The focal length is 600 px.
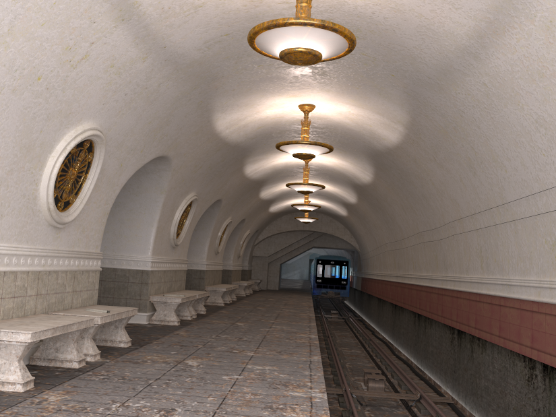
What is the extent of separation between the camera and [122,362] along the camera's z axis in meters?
6.67

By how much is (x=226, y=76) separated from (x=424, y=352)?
28.5 ft

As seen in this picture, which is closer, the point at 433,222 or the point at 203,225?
the point at 433,222

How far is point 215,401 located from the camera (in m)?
5.09

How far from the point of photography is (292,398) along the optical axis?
5.43m

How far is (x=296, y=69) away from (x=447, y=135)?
7.70ft

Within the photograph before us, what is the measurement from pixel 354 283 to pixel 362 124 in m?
24.5

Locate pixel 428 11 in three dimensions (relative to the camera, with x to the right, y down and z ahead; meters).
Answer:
(1.48, -1.93, 5.91)

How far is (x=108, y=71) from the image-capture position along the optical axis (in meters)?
6.17

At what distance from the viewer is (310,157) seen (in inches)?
405

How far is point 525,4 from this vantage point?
4871 mm

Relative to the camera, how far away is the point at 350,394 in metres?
9.73

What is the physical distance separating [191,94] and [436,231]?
6.21 m

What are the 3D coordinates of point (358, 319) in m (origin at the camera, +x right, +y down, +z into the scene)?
(3.77, 5.24, 28.29)

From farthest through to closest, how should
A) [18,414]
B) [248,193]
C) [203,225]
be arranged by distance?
[248,193] → [203,225] → [18,414]

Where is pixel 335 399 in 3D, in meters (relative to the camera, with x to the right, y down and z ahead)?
(0.99, 3.30, 10.37)

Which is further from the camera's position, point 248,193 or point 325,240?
point 325,240

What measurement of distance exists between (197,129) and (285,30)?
4742 mm

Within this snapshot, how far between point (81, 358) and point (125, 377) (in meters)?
0.69

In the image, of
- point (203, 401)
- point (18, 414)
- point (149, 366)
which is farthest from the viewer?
point (149, 366)

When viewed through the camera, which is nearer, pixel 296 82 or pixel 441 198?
pixel 296 82

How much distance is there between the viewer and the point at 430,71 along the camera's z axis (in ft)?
23.5

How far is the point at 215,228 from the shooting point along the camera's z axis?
17.1m
